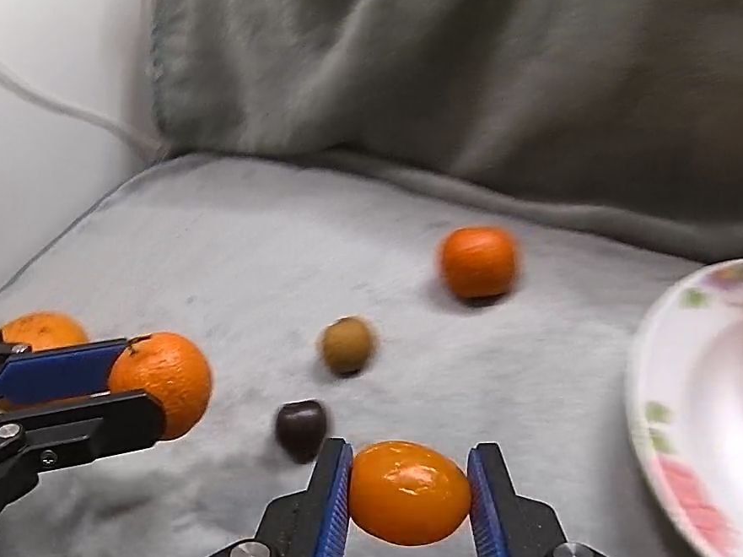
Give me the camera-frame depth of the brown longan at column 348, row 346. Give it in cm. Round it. About 23 cm from the camera.
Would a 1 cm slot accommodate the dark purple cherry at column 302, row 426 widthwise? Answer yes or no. no
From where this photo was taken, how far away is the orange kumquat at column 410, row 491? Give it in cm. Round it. Around 10 cm.
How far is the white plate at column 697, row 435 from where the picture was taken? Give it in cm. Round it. Around 17 cm.
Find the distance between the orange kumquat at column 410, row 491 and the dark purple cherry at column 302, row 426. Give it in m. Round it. approx 0.11 m
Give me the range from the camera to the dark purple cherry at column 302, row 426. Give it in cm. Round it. Estimated at 20 cm.
